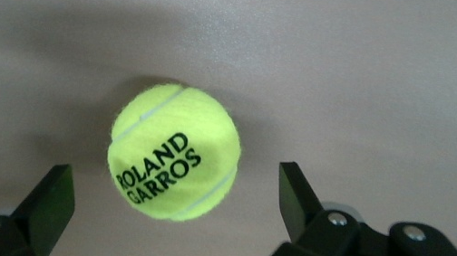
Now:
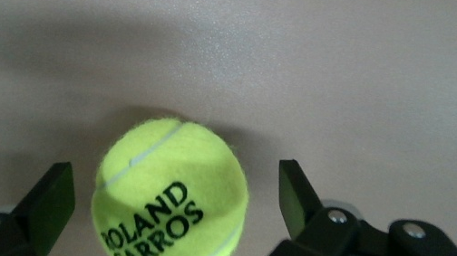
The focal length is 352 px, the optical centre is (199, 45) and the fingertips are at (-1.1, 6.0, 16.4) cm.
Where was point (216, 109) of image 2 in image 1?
[215, 78]
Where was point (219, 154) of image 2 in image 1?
[216, 113]
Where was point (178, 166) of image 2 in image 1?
[180, 121]
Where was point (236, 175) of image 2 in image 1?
[230, 131]
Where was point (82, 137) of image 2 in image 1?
[92, 113]
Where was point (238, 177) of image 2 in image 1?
[232, 133]
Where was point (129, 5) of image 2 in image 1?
out of view
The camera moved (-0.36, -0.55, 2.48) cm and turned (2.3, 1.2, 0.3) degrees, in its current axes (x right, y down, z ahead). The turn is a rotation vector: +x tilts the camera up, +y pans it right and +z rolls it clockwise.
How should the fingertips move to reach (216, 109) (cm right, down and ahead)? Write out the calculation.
In image 1: (215, 78)
Lens distortion: small
Corrected for the turn = (215, 78) rotated by (-2.3, -1.2, -0.3) degrees = (208, 92)
Shift in y = 92 - 109 = -17 px
Pixels from centre = 92 - 45 = 47 px
Depth = (focal length · move down - pixels from centre · move ahead) / shift = (352 · (-0.55) - 47 · 2.48) / (-17) = (-193.6 - 116.56) / (-17) = -310.16 / (-17) = 18.2 cm
Right of the camera = (x - centre x) · depth / focal length = (216 - 199) · 18.2 / 352 = 0.9 cm
Down from the camera = (y - centre y) · depth / focal length = (109 - 45) · 18.2 / 352 = 3.3 cm
Offset = (right, down, depth) - fingertips = (0.9, 3.3, 18.2) - (-1.1, 6.0, 16.4) = (2.0, -2.7, 1.8) cm
If I closed now, would that point be between the fingertips? no
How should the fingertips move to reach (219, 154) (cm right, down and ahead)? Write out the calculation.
In image 1: (216, 113)
Lens distortion: small
Corrected for the turn = (216, 113) rotated by (-2.3, -1.2, -0.3) degrees = (209, 128)
Shift in y = 128 - 154 = -26 px
Pixels from centre = 128 - 45 = 83 px
Depth = (focal length · move down - pixels from centre · move ahead) / shift = (352 · (-0.55) - 83 · 2.48) / (-26) = (-193.6 - 205.84) / (-26) = -399.44 / (-26) = 15.4 cm
Right of the camera = (x - centre x) · depth / focal length = (219 - 199) · 15.4 / 352 = 0.9 cm
Down from the camera = (y - centre y) · depth / focal length = (154 - 45) · 15.4 / 352 = 4.8 cm
Offset = (right, down, depth) - fingertips = (0.9, 4.8, 15.4) - (-1.1, 6.0, 16.4) = (2.0, -1.2, -1.0) cm
If I closed now, would that point be between the fingertips? maybe
